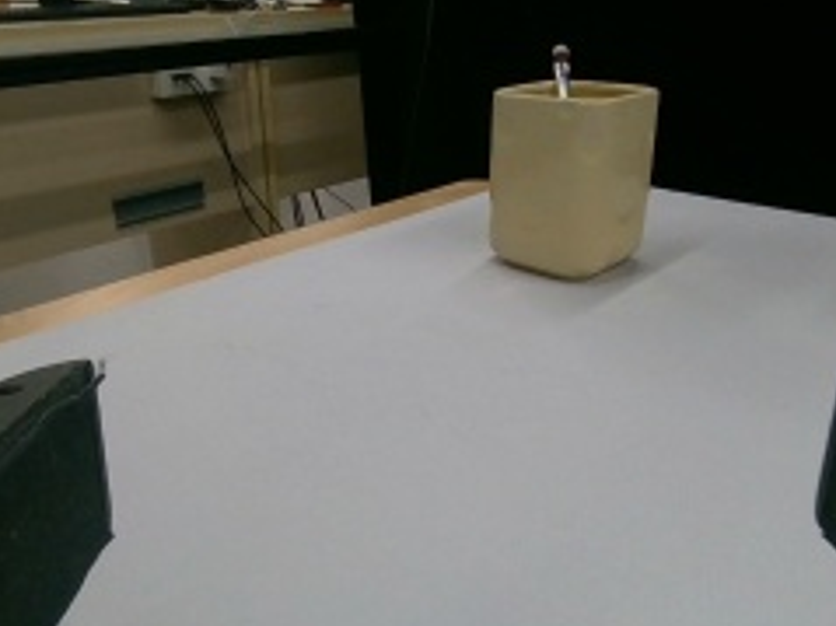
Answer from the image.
I need the width of the cup at pixel (571, 141). (Unit: millimeters) Digits only.
97
What's the camera depth reading for the cup at pixel (571, 141), in millimeters? Digits only.
434
